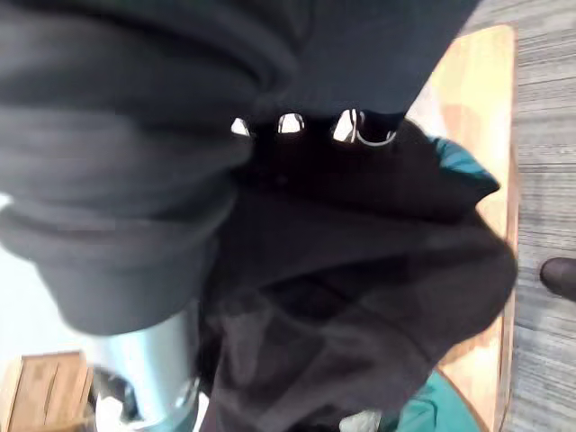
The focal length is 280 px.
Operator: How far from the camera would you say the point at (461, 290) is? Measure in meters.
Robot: Somewhere near 0.146 meters.
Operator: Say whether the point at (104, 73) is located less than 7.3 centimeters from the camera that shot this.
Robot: yep
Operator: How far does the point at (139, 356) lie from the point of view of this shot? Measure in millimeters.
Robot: 89 millimeters from the camera.
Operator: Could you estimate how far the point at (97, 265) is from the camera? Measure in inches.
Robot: Estimated at 2.7 inches.
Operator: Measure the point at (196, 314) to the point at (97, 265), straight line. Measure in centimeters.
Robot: Best guess: 4.1 centimeters.
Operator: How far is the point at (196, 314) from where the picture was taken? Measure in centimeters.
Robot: 10.0 centimeters, roughly.
